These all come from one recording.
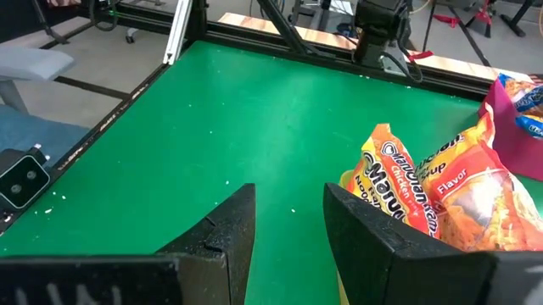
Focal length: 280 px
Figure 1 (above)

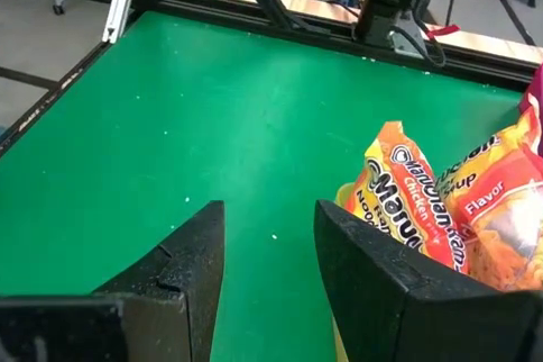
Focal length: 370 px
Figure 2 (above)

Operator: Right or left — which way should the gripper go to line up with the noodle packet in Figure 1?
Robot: right
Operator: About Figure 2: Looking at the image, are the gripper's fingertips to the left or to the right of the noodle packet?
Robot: left
